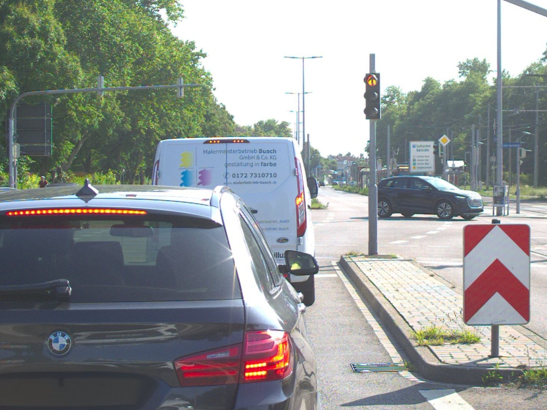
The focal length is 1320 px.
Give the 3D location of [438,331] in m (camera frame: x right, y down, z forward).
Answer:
(1.41, 1.08, 11.34)

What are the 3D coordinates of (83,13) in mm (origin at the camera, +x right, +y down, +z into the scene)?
(-9540, -9584, 66220)

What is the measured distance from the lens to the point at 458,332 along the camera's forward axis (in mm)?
11712

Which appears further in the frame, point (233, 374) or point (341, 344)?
point (341, 344)

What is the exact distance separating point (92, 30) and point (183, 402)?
207ft

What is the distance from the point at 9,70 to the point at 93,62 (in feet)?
21.0

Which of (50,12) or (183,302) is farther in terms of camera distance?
(50,12)

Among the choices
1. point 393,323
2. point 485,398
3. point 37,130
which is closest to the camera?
point 485,398

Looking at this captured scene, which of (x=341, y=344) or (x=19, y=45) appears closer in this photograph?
(x=341, y=344)

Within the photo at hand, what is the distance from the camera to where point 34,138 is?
6436 cm

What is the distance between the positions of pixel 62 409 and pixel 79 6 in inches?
2487

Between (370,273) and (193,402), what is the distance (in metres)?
14.7

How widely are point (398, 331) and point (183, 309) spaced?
8466mm

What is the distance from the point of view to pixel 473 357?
10149 millimetres

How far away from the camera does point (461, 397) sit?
29.6 feet

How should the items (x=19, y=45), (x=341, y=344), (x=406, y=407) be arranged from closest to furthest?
1. (x=406, y=407)
2. (x=341, y=344)
3. (x=19, y=45)

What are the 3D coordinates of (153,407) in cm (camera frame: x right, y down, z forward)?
(-42, 70, 460)

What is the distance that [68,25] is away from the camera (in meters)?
60.5

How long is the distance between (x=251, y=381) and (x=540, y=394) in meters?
5.23

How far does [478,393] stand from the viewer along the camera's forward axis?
923cm

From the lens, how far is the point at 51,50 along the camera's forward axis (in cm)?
5874

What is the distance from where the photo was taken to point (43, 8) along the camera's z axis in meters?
59.7

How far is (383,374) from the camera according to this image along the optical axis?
1016cm
